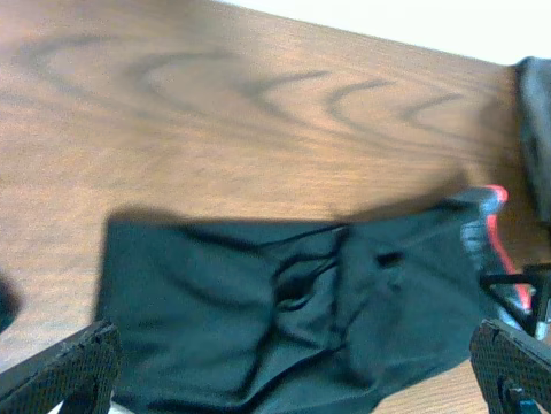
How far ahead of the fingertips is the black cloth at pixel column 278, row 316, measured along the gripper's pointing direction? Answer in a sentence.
Along the gripper's pointing direction, the black cloth at pixel column 278, row 316 lies ahead of the fingertips by 207 mm.
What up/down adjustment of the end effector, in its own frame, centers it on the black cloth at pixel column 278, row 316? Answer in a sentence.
In the tool frame, the vertical correction needed to align with the black cloth at pixel column 278, row 316 is 181 mm down.
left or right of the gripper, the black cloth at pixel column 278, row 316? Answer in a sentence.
To center on the black cloth at pixel column 278, row 316, the arm must translate left.
